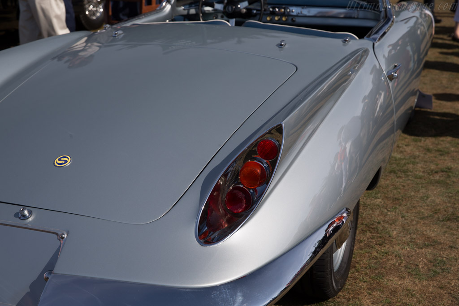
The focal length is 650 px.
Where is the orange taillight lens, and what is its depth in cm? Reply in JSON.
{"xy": [253, 174], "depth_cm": 174.0}
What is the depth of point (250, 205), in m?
1.72
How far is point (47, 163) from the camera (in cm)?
186.3
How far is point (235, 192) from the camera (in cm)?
174.1
